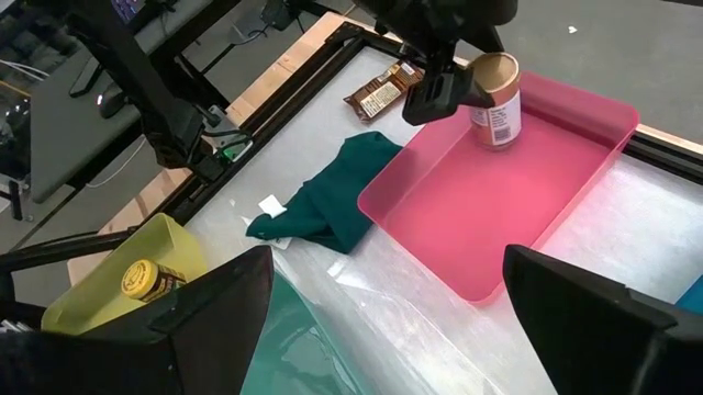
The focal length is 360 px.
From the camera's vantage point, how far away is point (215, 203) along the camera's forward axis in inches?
25.07

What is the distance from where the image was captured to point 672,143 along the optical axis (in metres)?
0.364

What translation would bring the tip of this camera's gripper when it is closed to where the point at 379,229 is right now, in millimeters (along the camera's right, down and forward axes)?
(15, 24, 369)

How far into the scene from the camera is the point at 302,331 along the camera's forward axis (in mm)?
444

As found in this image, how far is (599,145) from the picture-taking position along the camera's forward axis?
0.411 metres

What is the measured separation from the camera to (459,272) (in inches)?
16.06

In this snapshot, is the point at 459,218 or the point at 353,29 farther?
the point at 353,29

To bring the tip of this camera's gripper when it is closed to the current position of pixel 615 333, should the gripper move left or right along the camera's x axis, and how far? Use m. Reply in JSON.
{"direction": "right", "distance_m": 0.037}

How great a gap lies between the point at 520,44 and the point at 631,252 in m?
1.593

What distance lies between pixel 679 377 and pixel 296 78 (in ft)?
2.352

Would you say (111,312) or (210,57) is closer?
(111,312)

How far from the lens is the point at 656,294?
12.93 inches

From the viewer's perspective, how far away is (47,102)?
1.078 metres

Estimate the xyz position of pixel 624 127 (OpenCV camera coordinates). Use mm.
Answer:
(274, -73, 367)

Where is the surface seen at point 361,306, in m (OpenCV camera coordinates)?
(0.002, 0.133, 0.436)

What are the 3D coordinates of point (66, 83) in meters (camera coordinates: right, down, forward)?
(-0.913, -0.355, 1.096)

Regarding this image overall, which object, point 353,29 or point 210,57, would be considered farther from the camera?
point 210,57

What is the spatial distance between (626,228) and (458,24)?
0.879ft

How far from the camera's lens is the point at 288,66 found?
0.755m

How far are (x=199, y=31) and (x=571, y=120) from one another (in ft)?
2.530

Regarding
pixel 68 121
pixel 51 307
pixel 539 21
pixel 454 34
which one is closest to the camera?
pixel 454 34

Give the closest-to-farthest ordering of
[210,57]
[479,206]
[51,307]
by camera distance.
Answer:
[479,206]
[51,307]
[210,57]

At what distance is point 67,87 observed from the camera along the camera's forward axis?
1076mm

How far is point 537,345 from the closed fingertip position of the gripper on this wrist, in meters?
0.044

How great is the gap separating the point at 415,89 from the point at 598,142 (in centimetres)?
23.8

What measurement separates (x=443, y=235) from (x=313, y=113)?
1.133 ft

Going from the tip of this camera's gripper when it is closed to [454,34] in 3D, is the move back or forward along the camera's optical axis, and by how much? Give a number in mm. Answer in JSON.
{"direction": "forward", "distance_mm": 198}
